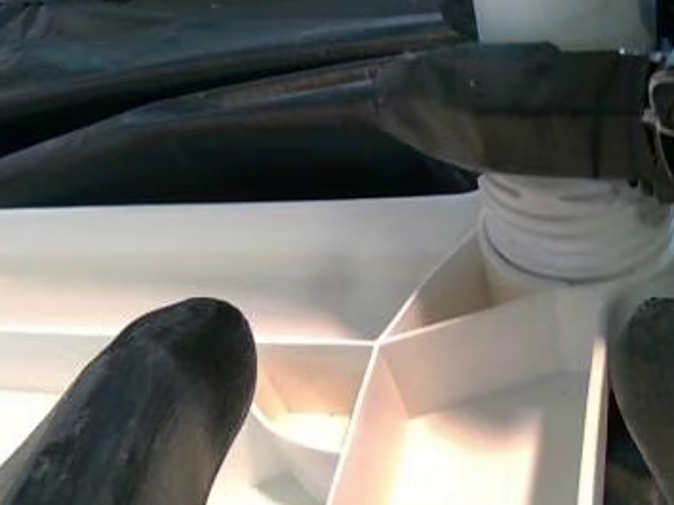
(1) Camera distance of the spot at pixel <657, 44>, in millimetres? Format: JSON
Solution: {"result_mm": 137}
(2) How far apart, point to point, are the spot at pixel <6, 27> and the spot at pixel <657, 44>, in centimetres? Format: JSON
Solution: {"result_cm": 45.0}
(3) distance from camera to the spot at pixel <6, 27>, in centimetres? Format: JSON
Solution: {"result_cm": 48.7}
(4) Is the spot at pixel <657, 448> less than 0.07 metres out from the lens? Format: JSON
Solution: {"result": false}
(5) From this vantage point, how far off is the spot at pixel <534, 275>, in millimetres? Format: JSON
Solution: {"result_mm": 179}
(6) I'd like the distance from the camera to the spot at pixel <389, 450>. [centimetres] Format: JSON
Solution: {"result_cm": 17.3}
